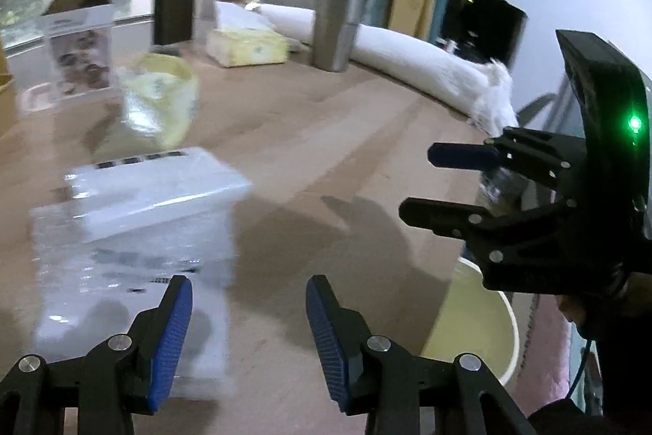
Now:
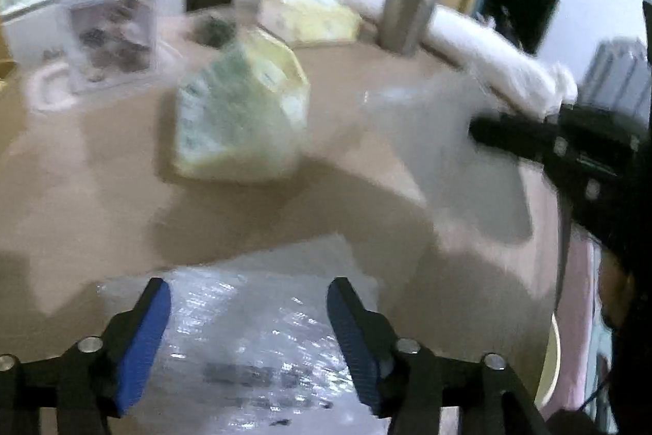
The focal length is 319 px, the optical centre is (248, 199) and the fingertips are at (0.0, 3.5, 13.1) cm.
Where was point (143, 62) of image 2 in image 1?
[103, 79]
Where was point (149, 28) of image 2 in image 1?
[107, 53]
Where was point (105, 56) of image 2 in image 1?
[76, 74]
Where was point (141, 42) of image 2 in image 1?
[101, 64]
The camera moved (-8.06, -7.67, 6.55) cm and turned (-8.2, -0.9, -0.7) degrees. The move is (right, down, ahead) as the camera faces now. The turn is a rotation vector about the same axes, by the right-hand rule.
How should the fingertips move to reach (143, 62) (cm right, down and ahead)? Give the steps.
Same point in image 1: (103, 79)
Lens distortion: too large to triangulate
Estimated depth ≈ 28.3 cm
Right of the camera ≈ -10.4 cm
Down from the camera ≈ -13.6 cm
From the fingertips = (right, down, depth) − fingertips = (-10.4, -13.6, 28.3) − (0.0, 3.5, 13.1) = (-10.4, -17.1, 15.2) cm
Would closing now pinch that exact spot? no
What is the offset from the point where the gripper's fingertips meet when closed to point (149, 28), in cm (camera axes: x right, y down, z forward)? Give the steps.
Same point in image 1: (107, 53)
Lens distortion: too large to triangulate
Estimated depth ≈ 25.4 cm
Right of the camera ≈ -9.2 cm
Down from the camera ≈ -15.8 cm
From the fingertips = (right, down, depth) − fingertips = (-9.2, -15.8, 25.4) − (0.0, 3.5, 13.1) = (-9.2, -19.3, 12.3) cm
Would closing now pinch that exact spot? no
